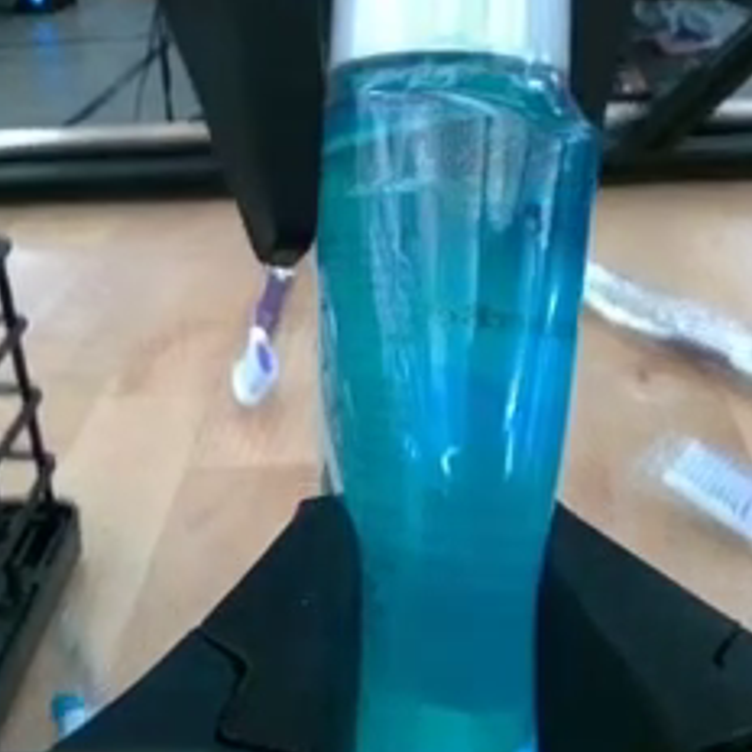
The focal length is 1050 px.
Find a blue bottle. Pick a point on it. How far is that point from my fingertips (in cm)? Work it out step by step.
Where the fingertips would meet: pixel (424, 533), depth ≈ 11.0 cm
Blue bottle: pixel (458, 131), depth ≈ 9.2 cm
Forward = object depth - fingertip depth = 9.2 - 11.0 = -1.8 cm
Right of the fingertips ≈ 0.1 cm
Down from the fingertips ≈ -3.8 cm
Straight-line distance = √(forward² + right² + down²) = √((-1.8)² + 0.1² + (-3.8)²) = 4.2 cm
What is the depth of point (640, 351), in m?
0.416
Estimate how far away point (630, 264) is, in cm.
49.4
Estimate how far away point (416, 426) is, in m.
0.092
